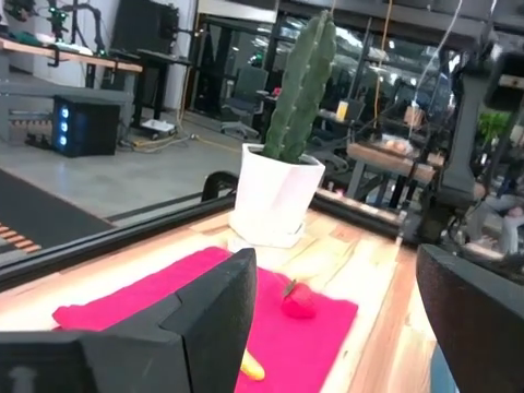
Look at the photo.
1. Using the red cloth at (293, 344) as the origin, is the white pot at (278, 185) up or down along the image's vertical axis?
Up.
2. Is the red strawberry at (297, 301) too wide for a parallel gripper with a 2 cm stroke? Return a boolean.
True
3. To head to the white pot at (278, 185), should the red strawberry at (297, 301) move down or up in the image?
Up.
